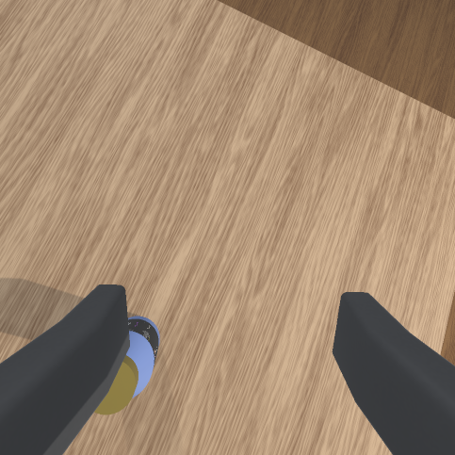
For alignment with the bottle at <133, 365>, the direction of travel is left.
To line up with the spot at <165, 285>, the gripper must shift left.
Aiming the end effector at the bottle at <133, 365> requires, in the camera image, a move down.
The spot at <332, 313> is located 26.3 centimetres from the end effector's fingertips.
